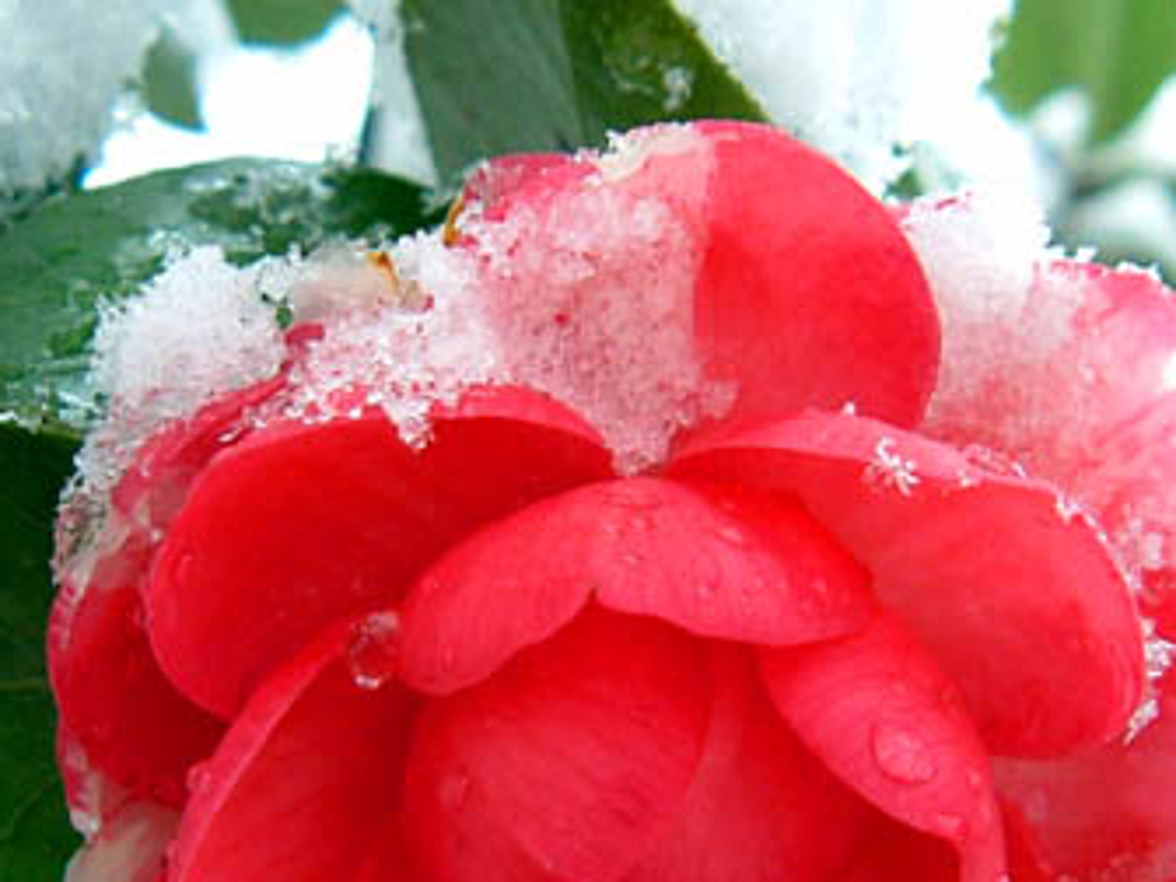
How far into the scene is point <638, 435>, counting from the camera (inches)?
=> 6.7
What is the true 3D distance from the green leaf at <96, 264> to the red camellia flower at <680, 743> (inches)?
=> 2.2
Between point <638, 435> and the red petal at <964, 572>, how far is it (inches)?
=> 0.9
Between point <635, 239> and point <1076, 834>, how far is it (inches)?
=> 1.9
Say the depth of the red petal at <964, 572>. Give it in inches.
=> 6.7
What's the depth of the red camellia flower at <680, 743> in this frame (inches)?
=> 6.5
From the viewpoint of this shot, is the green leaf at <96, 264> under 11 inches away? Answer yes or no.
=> yes
